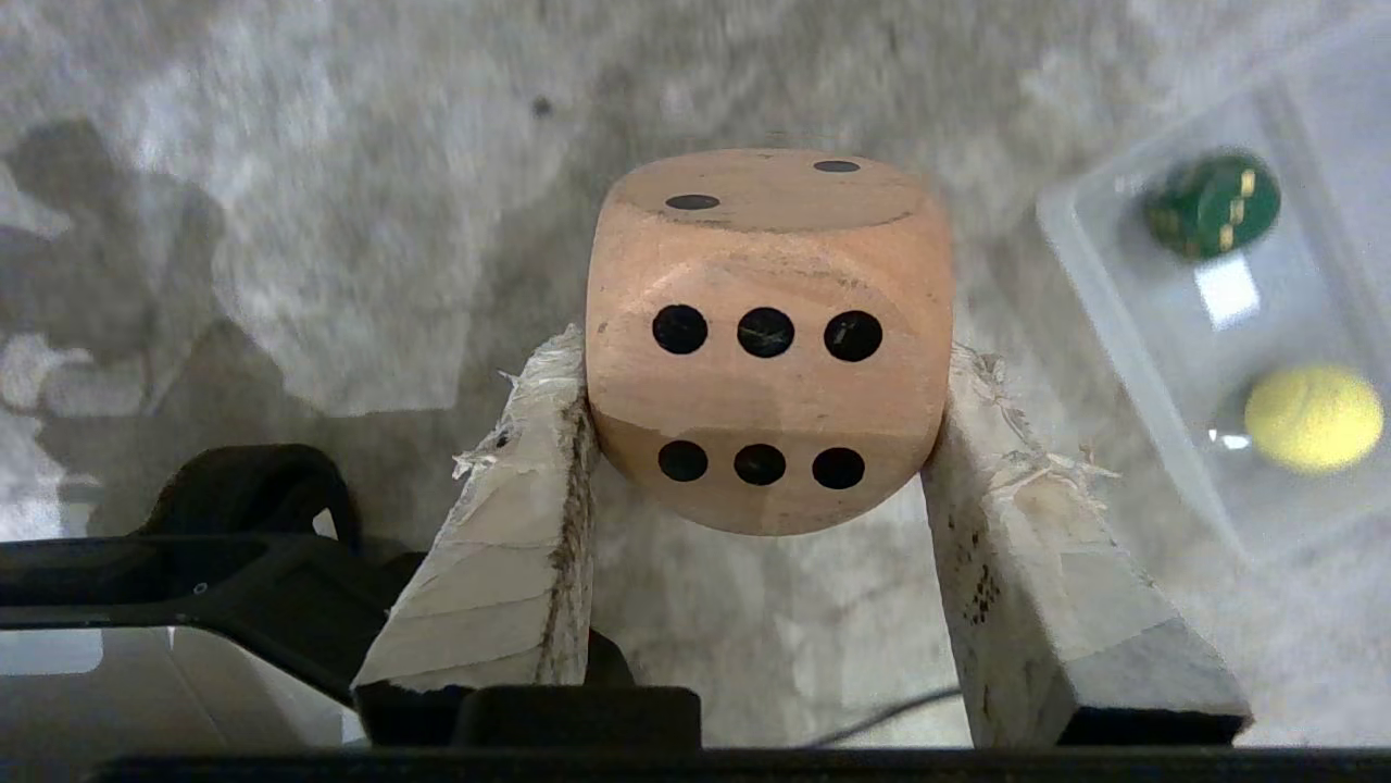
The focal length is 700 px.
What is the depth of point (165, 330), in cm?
51.1
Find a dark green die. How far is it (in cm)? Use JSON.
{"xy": [1211, 203], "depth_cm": 39.2}
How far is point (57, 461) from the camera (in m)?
0.546
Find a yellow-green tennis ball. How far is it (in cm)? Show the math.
Location: (1312, 419)
Edges: (1305, 367), (1323, 473)
Size in the image = sqrt((1323 - 1305)^2 + (473 - 367)^2) = 108 px
Physical size ≈ 6.8 cm
Distance from the camera = focal length * physical size / size in the image = 700 * 6.8 / 108 = 44.1 cm
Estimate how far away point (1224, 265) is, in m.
0.424
